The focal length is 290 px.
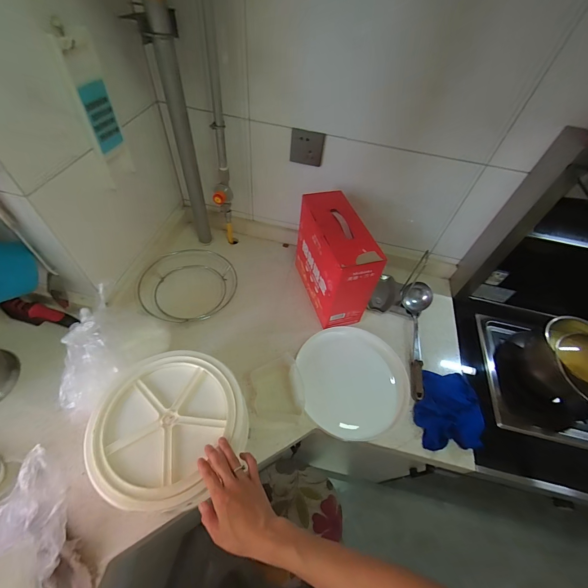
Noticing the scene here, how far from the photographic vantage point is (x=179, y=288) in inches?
32.15

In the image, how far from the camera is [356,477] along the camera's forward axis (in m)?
1.273

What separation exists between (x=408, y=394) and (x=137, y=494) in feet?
1.970

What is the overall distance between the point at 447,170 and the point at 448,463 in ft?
2.406

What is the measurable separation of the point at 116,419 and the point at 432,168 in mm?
958

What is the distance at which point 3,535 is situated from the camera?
0.465 m

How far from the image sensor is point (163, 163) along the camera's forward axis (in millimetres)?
900

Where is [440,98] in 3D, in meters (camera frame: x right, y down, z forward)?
(0.357, -0.475, 0.707)

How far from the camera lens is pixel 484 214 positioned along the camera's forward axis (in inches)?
31.65

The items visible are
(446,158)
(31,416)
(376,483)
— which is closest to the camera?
(31,416)

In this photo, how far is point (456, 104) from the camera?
2.271 ft

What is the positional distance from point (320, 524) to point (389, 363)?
1.686ft

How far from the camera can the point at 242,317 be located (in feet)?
2.749

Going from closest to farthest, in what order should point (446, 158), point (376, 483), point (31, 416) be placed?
point (31, 416)
point (446, 158)
point (376, 483)

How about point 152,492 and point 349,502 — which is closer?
point 152,492

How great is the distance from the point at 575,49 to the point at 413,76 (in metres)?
0.300

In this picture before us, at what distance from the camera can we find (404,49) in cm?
69.2

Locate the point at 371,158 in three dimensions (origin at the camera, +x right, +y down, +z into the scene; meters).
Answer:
(0.241, -0.422, 0.902)

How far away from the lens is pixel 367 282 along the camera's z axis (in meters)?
0.684

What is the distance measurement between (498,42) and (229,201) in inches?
27.41

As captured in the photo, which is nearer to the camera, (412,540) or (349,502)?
(349,502)

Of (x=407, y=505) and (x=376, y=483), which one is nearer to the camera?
(x=376, y=483)

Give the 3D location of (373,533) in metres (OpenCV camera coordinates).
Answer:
(0.340, 1.027, 1.243)
